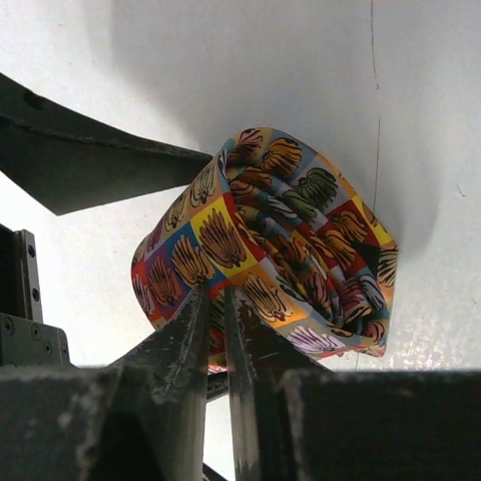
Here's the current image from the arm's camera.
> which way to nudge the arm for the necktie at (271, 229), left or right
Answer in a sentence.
Relative to the gripper, the necktie at (271, 229) is on the right.
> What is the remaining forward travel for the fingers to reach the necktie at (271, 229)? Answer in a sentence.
The along-axis distance from the fingertips to the necktie at (271, 229) works out to 2.6 centimetres.
